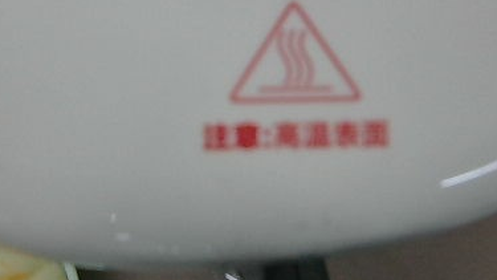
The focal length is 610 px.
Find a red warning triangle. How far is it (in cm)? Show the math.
Position in the image: (293, 68)
Opposite edges: (295, 3), (295, 102)
Apparent size = 102 − 3 = 99 px
Actual size ≈ 1.4 cm
Distance from the camera = focal length × actual size / apparent size = 610 × 1.4 / 99 = 8.6 cm
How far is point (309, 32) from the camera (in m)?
0.09
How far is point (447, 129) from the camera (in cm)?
8.6
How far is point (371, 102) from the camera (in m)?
0.09
